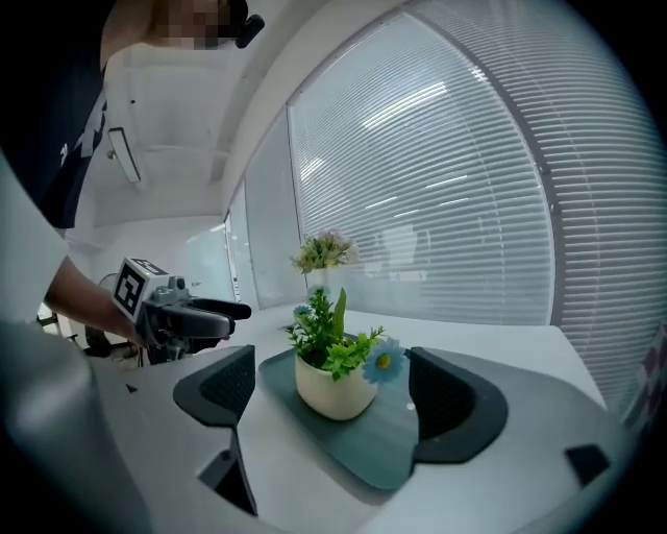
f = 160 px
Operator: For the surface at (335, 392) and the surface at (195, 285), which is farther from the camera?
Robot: Between the surface at (335, 392) and the surface at (195, 285), the object deeper in the scene is the surface at (195, 285).
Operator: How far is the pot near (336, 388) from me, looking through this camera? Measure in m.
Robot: In this image, the depth of the pot near (336, 388) is roughly 0.167 m.
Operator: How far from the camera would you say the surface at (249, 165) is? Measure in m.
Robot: Seen from the camera, the surface at (249, 165) lies at a depth of 1.541 m.
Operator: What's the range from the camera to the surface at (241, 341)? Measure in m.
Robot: In camera coordinates, the surface at (241, 341) has a depth of 0.450 m.
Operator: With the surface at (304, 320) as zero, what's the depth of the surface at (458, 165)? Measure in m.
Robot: Behind the surface at (304, 320), at a greater camera distance, sits the surface at (458, 165), by 0.124 m.
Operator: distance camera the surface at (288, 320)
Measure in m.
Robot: From where the picture was taken, the surface at (288, 320) is about 0.646 m away.
